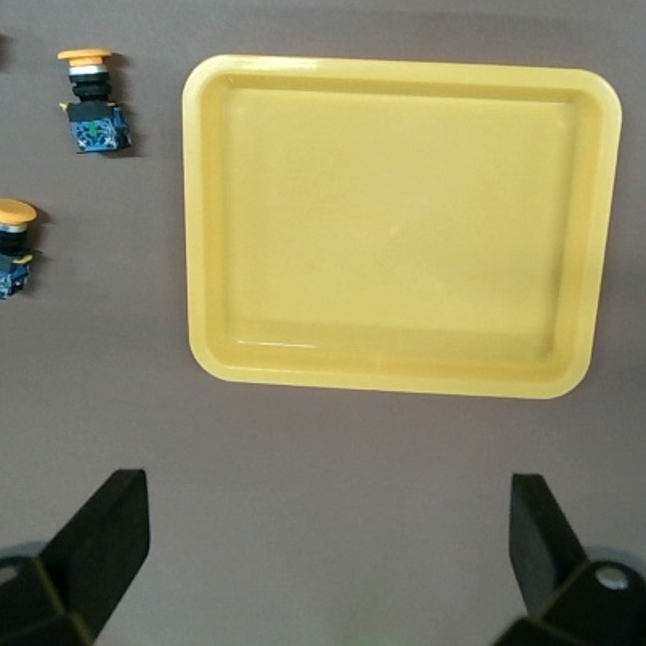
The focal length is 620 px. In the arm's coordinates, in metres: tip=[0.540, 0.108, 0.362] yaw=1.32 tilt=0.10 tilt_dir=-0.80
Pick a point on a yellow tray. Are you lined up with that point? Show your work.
Yellow tray: pixel (399, 222)
Where the gripper would land: (384, 245)
Offset right in the image ≈ 0.013 m
Offset up in the image ≈ 0.021 m
Image right, in the arm's axes = (cos(yaw), sin(yaw)) = (cos(1.32), sin(1.32)) = (0.248, 0.969)
Image up, in the arm's axes = (-sin(yaw), cos(yaw)) = (-0.969, 0.248)
Move = offset right · image right + offset up · image up = 0.013 · (0.248, 0.969) + 0.021 · (-0.969, 0.248) = (-0.017, 0.018) m
Goal = tip + move = (0.540, 0.108) + (-0.017, 0.018) = (0.523, 0.126) m
Length of the move = √((-0.017)² + 0.018²) = 0.025 m
Lined up (within 0.02 m)? 0.025 ≥ 0.02, so no
